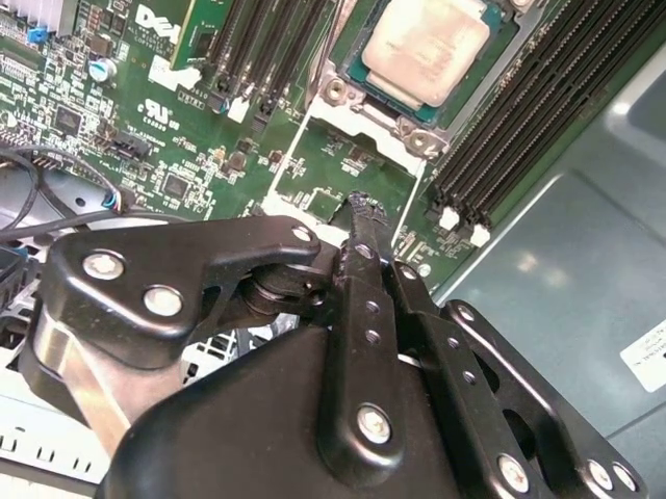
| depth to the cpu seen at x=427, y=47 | 7 inches |
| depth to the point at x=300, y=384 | 3 inches |
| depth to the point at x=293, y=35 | 7 inches |
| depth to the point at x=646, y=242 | 6 inches |
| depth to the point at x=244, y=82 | 7 inches |
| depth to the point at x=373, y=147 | 8 inches |
